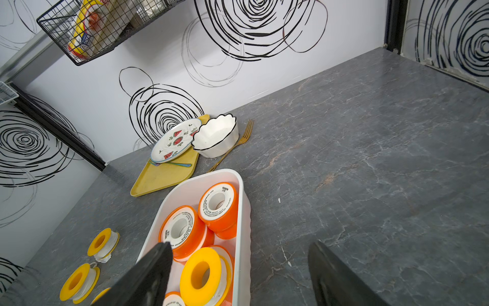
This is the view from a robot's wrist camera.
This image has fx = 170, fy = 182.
How far does the hand have to reach forward to get level with the white storage box located at column 186, row 194?
Answer:
Roughly 200 millimeters.
For a straight-on approach to the yellow-flanged spool located at column 80, row 283, what lateral and vertical repositioning does the gripper need first?
Answer:
304 millimeters left and 264 millimeters down in the gripper's own frame.
The white storage box located at column 186, row 194, left of the hand or right of it?
Answer:
I'm going with left.
Would you say the gold fork located at column 245, row 137 is left or right of the gripper?
Answer:
It's right for the gold fork located at column 245, row 137.
How far does the hand have to reach forward to get level with the gold fork located at column 245, row 137?
Answer:
That'd be 360 millimeters.
